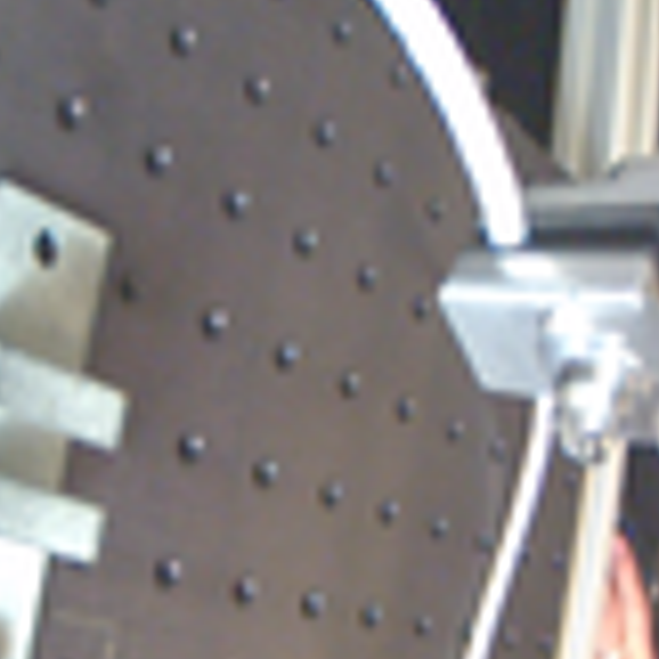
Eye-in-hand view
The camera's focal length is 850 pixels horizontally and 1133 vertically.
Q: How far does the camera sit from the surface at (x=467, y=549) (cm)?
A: Approximately 29 cm
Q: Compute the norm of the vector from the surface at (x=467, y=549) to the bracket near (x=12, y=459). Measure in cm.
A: Approximately 16 cm
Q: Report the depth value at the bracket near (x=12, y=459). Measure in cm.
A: Approximately 18 cm
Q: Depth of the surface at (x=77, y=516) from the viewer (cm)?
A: Approximately 17 cm
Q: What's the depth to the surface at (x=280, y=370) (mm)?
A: Approximately 235 mm
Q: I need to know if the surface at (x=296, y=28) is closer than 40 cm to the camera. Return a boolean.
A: True
